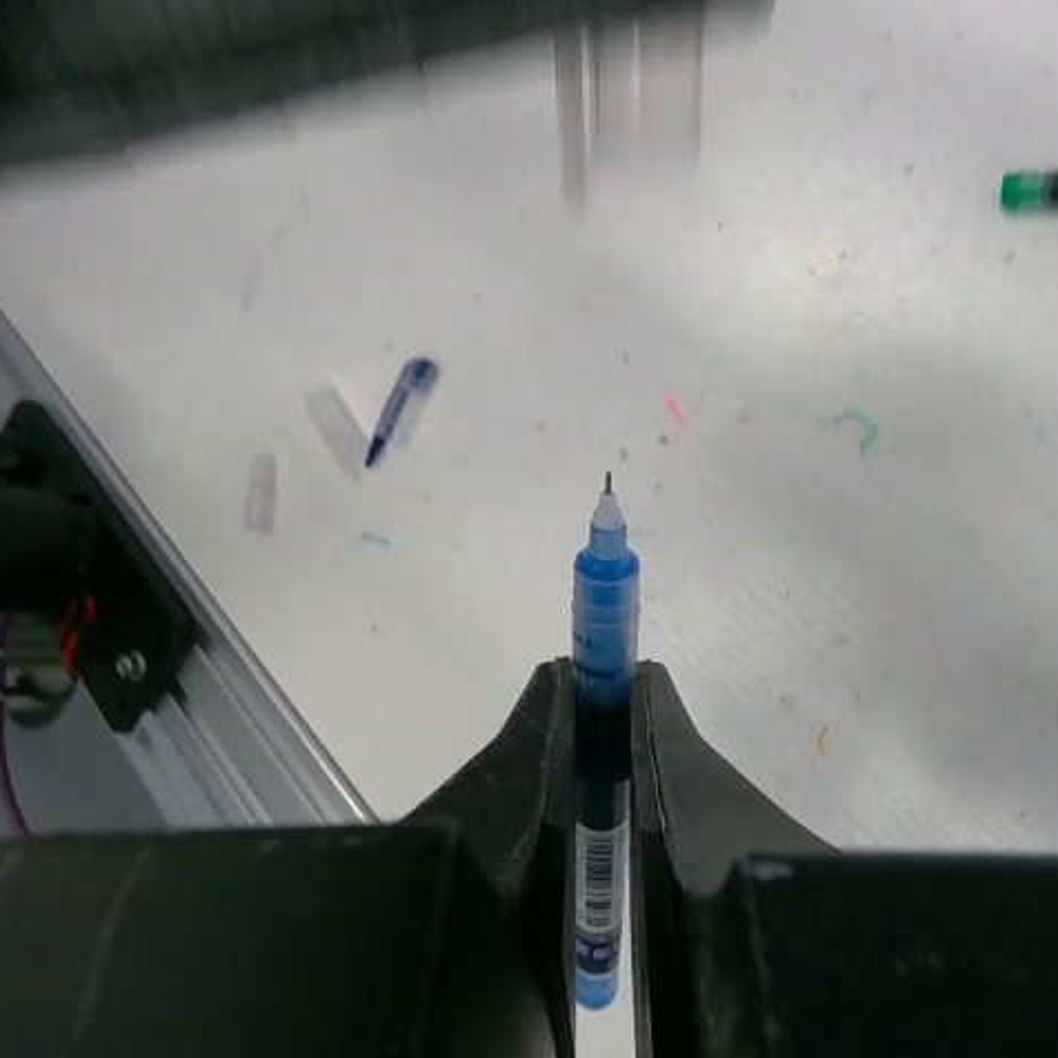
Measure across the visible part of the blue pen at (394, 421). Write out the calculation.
True span: about 4.8 cm
Edge pixels: (374, 463), (427, 358)
Apparent span = sqrt((427 - 374)^2 + (463 - 358)^2) = 118 px
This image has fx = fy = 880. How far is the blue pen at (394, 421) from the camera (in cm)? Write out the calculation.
Distance from the camera = focal length * true span / apparent span = 880 * 4.8 / 118 = 35.8 cm
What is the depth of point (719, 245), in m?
0.291
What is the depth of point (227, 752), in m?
0.385
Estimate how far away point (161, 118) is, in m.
0.073
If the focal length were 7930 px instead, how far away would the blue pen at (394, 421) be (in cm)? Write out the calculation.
Distance from the camera = focal length * true span / apparent span = 7930 * 4.8 / 118 = 322.6 cm
